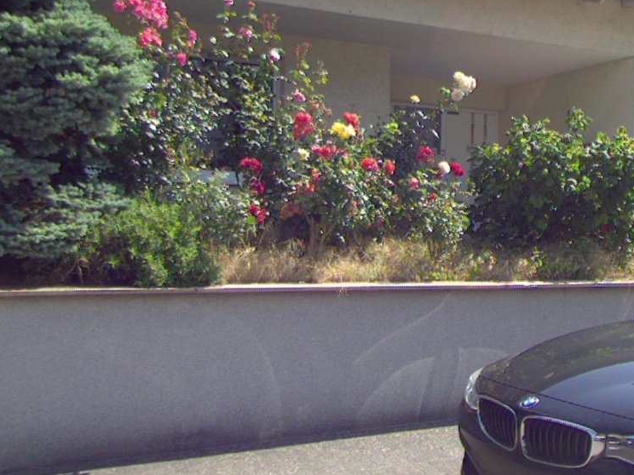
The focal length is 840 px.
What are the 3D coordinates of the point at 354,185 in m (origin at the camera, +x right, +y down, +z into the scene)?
(0.31, -0.41, 6.85)

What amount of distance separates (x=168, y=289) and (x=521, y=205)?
3.77 metres

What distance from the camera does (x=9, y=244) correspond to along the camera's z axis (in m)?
5.17

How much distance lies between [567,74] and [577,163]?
4.00 meters

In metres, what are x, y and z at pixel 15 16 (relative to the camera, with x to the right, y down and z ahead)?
(-1.76, -1.25, 5.06)

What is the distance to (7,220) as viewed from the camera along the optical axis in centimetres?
544

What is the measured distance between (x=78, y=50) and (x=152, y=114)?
5.04 feet

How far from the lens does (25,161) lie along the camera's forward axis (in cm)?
517

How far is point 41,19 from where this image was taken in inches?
200

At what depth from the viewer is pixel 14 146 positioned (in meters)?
5.21

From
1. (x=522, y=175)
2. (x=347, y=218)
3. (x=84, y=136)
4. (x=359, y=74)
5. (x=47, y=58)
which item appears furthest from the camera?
(x=359, y=74)

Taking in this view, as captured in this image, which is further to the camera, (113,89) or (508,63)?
(508,63)

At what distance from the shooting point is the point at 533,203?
25.1ft

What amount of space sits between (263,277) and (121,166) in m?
1.44

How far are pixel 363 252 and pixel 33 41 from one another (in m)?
3.18

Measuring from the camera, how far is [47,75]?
16.3 feet

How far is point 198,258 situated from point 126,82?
130 cm

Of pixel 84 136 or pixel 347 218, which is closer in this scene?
pixel 84 136

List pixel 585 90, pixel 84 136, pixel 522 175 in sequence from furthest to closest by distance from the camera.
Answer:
pixel 585 90
pixel 522 175
pixel 84 136

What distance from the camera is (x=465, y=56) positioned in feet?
35.9

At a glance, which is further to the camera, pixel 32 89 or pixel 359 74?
pixel 359 74

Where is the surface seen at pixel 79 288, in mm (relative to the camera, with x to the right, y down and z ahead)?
(-1502, 311, 5457)

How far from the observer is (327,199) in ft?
21.6
